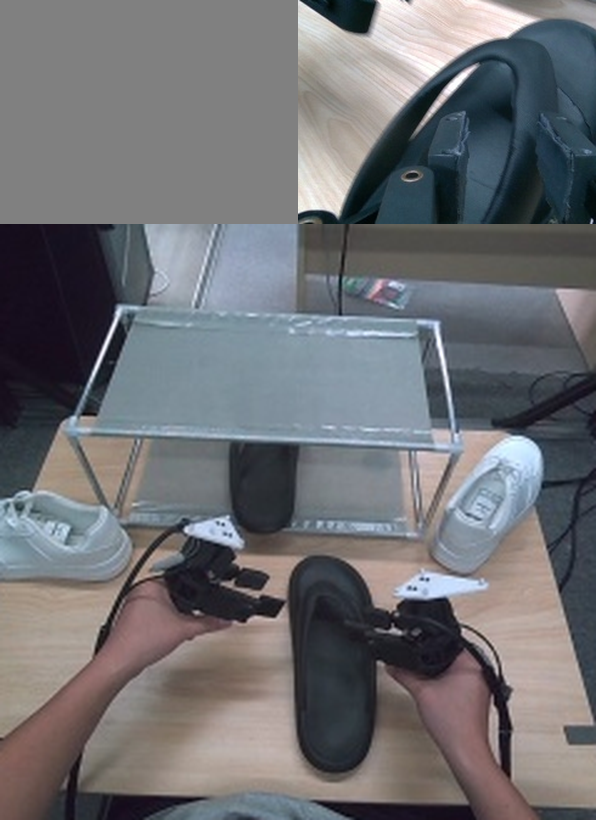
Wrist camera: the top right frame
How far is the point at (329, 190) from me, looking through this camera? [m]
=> Approx. 0.215 m.
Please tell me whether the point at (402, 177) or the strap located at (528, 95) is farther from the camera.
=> The strap located at (528, 95).
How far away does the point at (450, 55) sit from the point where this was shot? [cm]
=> Approx. 25.2 cm.
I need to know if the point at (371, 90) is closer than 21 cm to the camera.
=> Nope.
